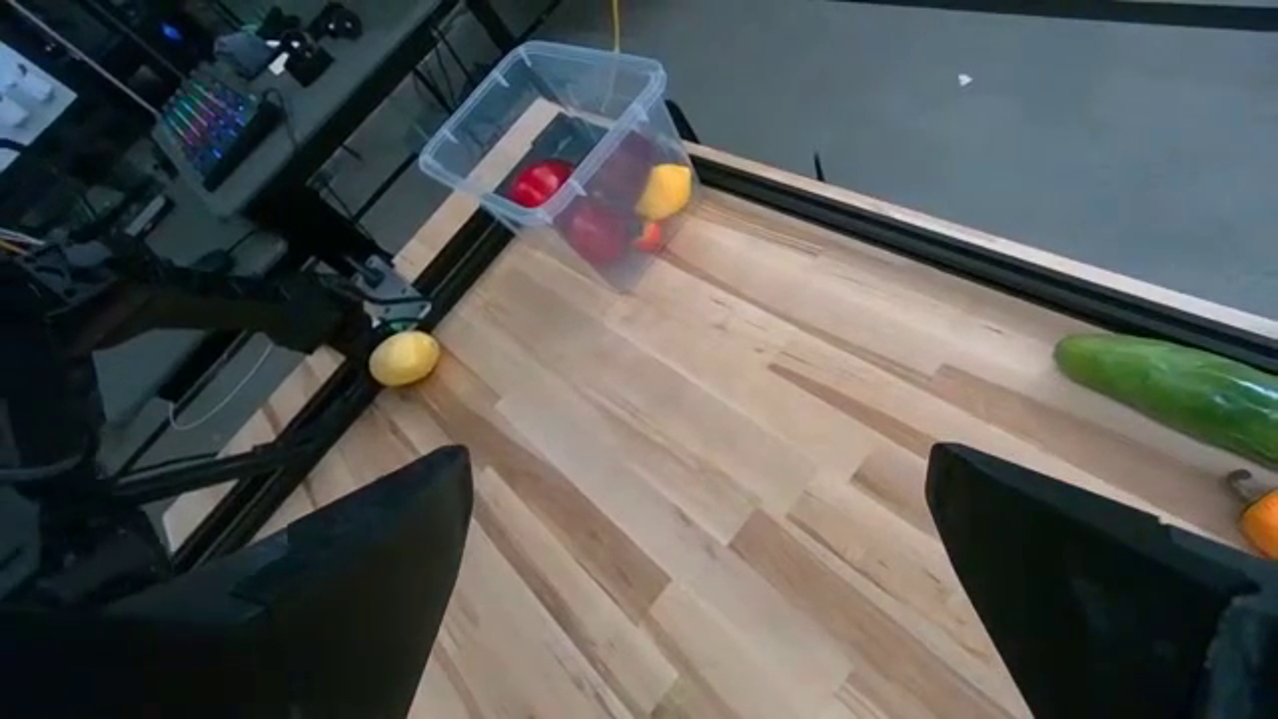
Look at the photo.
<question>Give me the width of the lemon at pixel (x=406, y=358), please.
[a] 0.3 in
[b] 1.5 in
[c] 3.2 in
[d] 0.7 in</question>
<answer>c</answer>
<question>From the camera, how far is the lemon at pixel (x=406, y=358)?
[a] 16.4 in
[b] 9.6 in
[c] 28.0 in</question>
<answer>c</answer>
